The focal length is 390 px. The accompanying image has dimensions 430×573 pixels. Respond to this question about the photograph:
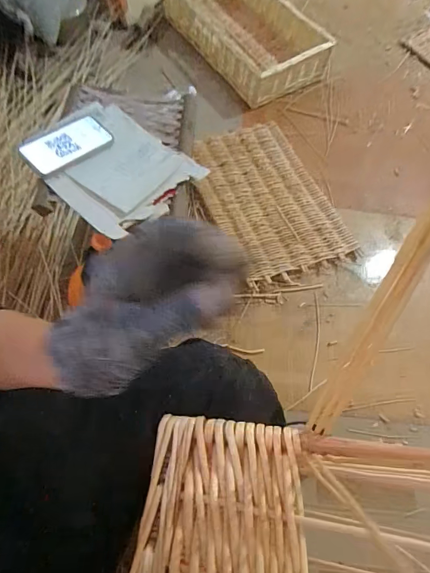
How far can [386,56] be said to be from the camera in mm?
1412

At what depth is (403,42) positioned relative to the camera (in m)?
1.422

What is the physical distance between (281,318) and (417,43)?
3.803 ft

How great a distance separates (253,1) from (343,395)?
127.8 cm

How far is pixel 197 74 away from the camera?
1257mm

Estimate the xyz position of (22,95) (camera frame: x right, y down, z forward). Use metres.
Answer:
(-0.484, -0.473, 1.000)

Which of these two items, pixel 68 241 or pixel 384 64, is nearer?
pixel 68 241

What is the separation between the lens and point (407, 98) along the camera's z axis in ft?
4.125

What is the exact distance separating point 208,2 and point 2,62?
760 mm

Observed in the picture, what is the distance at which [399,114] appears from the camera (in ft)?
4.060

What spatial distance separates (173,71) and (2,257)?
30.64 inches

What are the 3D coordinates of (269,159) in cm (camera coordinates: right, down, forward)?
(15.1, -35.3, 114.1)

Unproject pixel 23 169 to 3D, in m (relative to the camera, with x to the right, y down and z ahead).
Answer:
(-0.452, -0.271, 0.924)

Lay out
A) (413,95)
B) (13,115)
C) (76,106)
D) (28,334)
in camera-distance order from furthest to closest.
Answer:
(413,95) > (13,115) > (76,106) > (28,334)

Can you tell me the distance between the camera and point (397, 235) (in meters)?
1.080

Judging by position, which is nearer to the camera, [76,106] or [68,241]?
[76,106]

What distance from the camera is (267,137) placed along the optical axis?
3.815 ft

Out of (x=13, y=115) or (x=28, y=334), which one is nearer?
(x=28, y=334)

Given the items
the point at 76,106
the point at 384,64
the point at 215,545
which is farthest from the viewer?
the point at 384,64

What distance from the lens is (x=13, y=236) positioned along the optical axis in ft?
2.807

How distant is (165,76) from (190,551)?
48.39 inches

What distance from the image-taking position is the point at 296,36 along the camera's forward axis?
1374 mm

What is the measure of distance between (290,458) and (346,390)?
0.602 m
